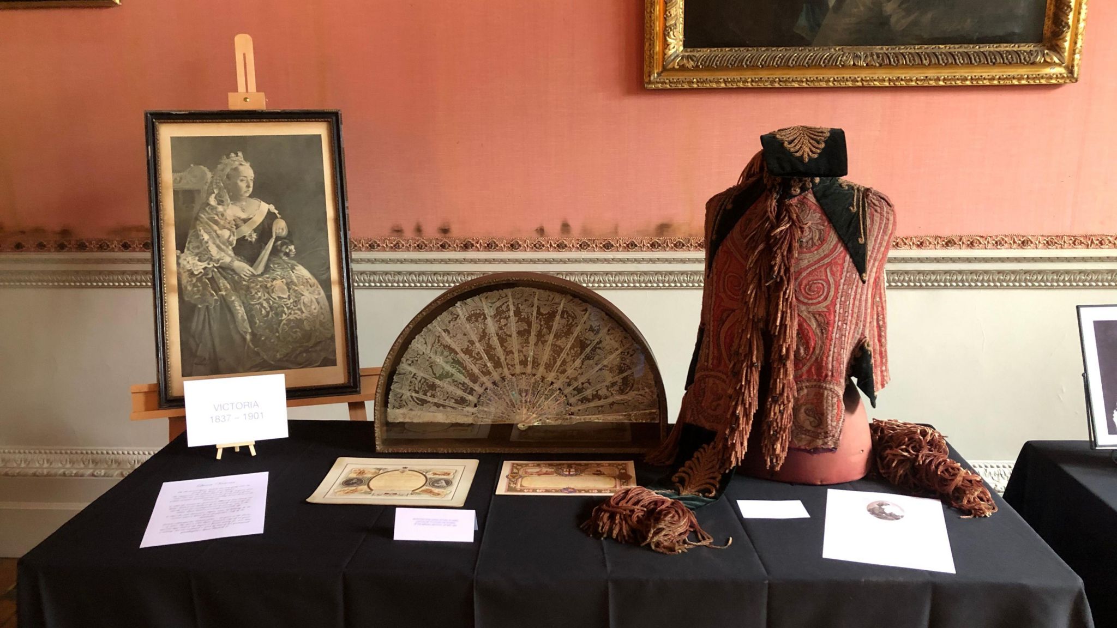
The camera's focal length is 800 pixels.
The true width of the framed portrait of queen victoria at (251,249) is 0.40 m.
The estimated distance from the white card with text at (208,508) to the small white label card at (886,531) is 1.13 m.
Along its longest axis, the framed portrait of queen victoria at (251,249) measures 0.59 m.
